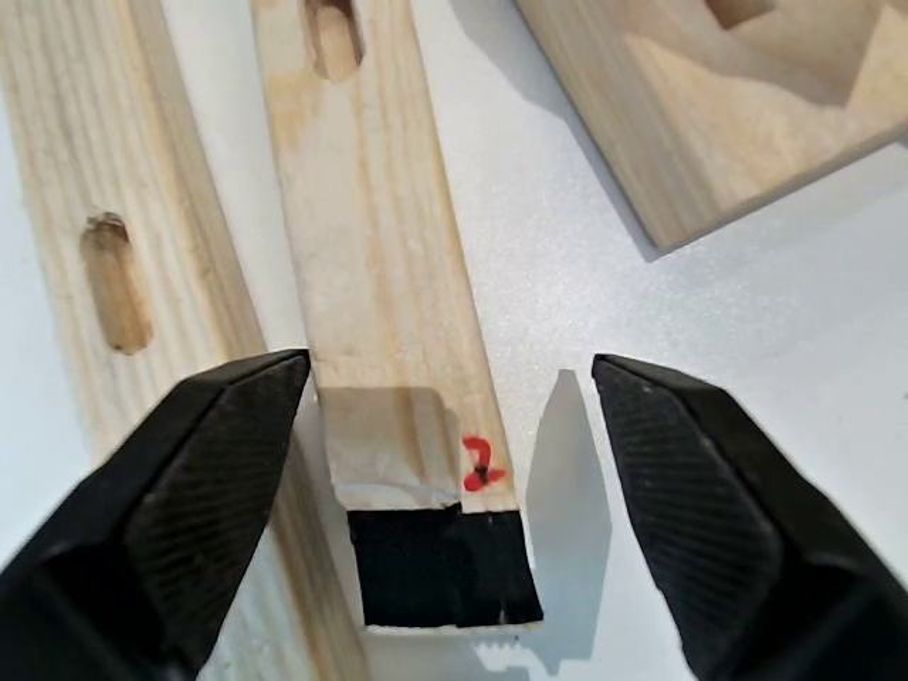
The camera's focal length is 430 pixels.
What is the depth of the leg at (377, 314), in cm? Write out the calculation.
Actual span ~ 3.8 cm
Opposite edges: (307, 330), (471, 295)
Apparent span = sqrt((471 - 307)**2 + (330 - 295)**2) = 168 px
Depth = focal length * actual span / apparent span = 430 * 3.8 / 168 = 9.7 cm
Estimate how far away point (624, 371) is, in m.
0.087
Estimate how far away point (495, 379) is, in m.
0.113
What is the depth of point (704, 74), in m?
0.092
